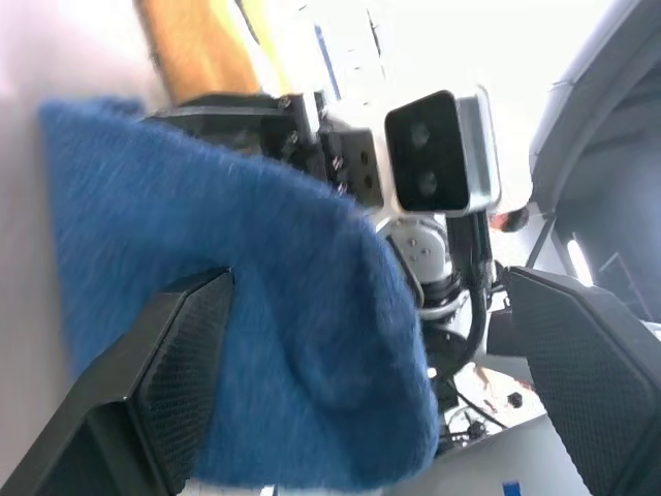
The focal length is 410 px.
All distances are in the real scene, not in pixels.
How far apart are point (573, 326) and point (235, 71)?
0.594ft

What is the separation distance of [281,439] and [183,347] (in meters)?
0.042

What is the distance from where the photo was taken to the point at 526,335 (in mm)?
89

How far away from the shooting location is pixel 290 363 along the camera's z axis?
100 millimetres

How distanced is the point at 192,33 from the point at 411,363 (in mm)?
177

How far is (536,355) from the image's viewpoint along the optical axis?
8.5 cm

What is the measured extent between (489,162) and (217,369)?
96mm

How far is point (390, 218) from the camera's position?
0.149 meters

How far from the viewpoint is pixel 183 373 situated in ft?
0.233

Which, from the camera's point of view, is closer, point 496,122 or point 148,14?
point 496,122

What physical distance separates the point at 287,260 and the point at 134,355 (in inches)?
1.72

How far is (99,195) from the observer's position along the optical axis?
0.306ft

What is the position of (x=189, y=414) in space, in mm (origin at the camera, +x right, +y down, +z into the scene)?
(-26, 30, 73)

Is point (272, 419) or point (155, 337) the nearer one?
point (155, 337)

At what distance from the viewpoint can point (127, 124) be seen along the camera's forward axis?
0.094 m

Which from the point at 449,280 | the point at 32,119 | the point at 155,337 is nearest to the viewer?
the point at 155,337

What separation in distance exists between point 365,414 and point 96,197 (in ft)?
0.270

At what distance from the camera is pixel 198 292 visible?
79mm

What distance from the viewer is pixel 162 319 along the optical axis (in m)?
0.070

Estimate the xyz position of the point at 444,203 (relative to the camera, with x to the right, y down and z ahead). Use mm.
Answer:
(36, -16, 128)

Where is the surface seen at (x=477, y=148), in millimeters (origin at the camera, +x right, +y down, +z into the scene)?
(44, -32, 120)

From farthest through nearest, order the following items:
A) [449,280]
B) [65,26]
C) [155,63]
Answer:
[449,280]
[155,63]
[65,26]

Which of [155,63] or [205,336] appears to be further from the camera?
[155,63]
